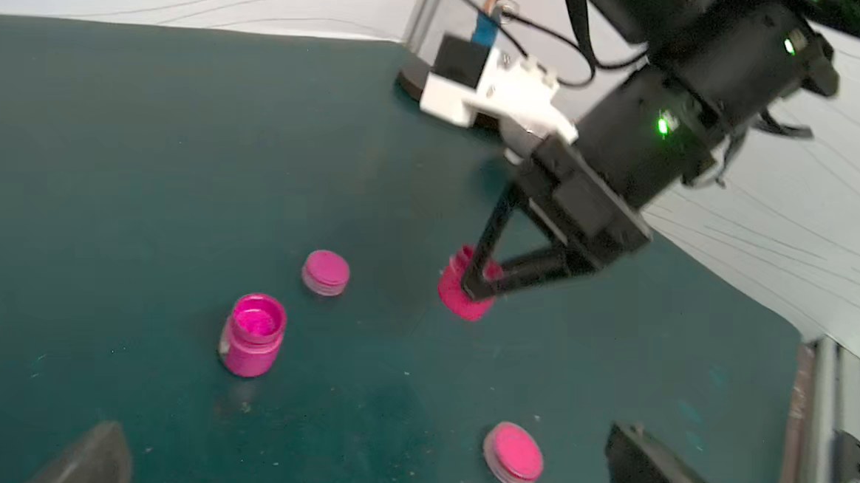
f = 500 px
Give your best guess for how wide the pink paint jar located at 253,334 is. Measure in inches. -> 1.3
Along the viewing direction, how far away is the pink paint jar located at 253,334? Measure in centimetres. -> 28.2
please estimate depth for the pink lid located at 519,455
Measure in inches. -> 11.7
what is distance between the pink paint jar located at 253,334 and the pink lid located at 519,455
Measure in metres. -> 0.172
